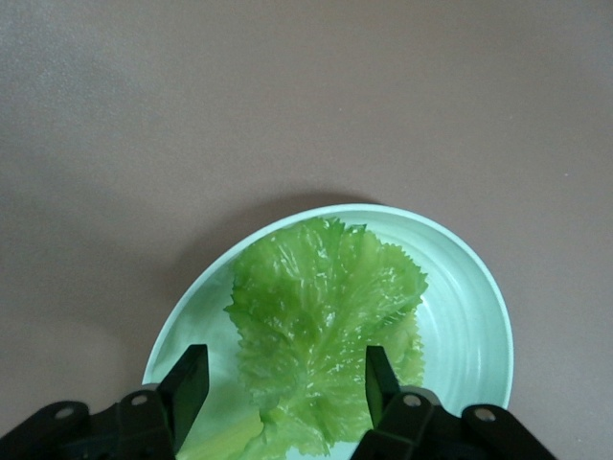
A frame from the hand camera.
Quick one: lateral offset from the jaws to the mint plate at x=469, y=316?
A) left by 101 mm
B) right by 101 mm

B)

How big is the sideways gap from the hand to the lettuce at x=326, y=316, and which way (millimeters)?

right by 18 mm

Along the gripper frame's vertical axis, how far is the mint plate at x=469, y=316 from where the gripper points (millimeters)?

up by 11 mm

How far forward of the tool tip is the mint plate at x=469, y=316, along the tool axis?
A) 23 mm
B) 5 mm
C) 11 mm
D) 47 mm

D)

